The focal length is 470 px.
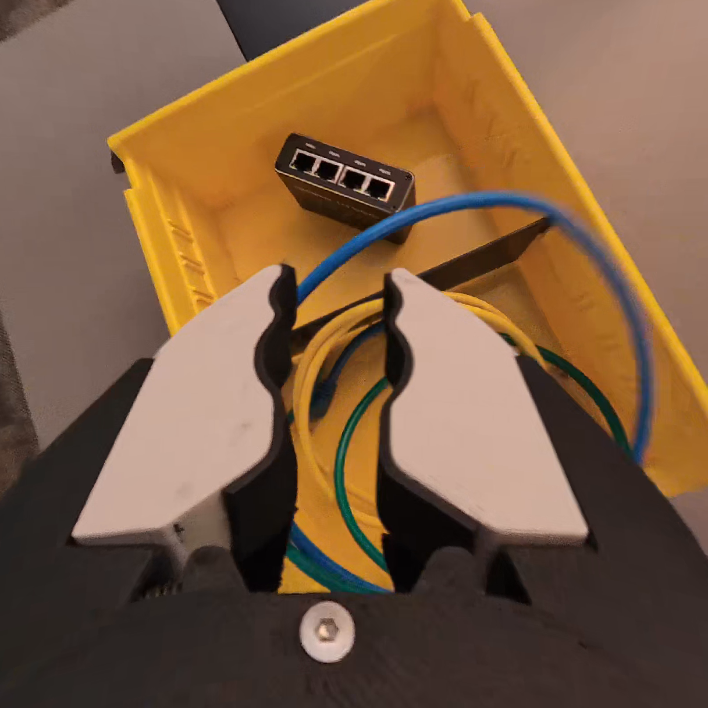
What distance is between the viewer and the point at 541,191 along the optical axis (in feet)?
0.78

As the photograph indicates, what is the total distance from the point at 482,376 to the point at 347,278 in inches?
9.74

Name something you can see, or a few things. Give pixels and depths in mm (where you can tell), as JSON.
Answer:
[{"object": "yellow cord", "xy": [315, 351]}, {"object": "small blue plug", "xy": [323, 394]}, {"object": "black switch", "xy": [345, 182], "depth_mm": 272}, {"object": "blue cord", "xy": [448, 201]}, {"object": "grey desk", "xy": [690, 49], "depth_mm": 302}, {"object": "green cord", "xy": [340, 471]}]

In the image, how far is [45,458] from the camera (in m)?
0.07

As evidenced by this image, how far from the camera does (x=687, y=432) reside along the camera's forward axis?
0.715 feet

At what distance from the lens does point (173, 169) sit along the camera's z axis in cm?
28.6

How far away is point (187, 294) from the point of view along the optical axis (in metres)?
0.26

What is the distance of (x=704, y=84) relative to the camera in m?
0.30

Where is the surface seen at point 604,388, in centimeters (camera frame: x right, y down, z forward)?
(14.1, 1.7, 27.2)

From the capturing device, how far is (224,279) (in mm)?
313

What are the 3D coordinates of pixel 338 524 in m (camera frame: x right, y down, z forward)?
(-0.010, 0.103, 0.305)

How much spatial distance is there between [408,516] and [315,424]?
0.26m

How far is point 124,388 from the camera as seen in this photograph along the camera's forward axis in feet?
0.28

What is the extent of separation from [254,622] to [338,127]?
31.7 cm

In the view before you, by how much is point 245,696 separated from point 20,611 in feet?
0.10
